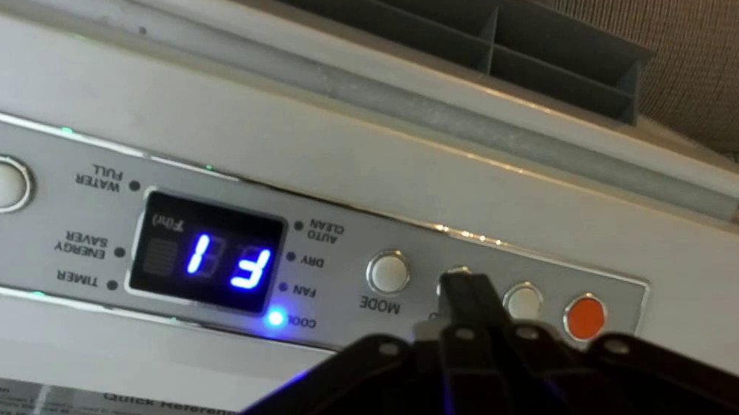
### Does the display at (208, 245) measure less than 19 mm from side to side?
no

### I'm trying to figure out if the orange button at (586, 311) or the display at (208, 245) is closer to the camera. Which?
the display

